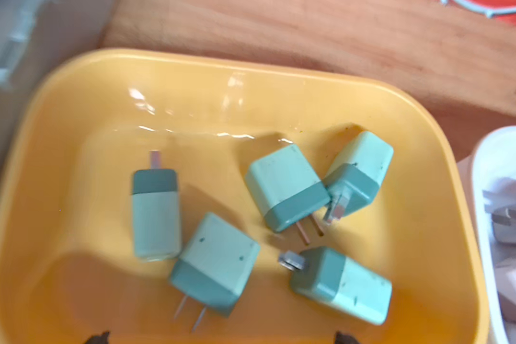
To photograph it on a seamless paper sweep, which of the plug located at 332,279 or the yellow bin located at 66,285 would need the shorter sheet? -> The plug
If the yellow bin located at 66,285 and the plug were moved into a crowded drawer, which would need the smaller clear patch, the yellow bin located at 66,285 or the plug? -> The plug
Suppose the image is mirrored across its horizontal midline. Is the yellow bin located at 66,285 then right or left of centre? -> Left
